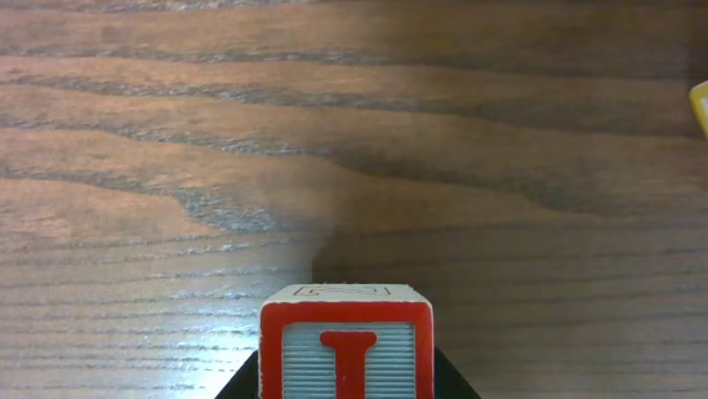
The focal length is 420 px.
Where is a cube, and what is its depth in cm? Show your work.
Pixel: (347, 341)
Opposite edges: (259, 373), (432, 373)
Span in the image = 432 − 259 = 173 px
Real span ≈ 3.0 cm
Distance from the camera = focal length × real span ÷ span in the image = 420 × 3.0 ÷ 173 = 7.3 cm
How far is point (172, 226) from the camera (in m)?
0.116
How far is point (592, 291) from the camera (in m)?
0.108
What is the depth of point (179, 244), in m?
0.116
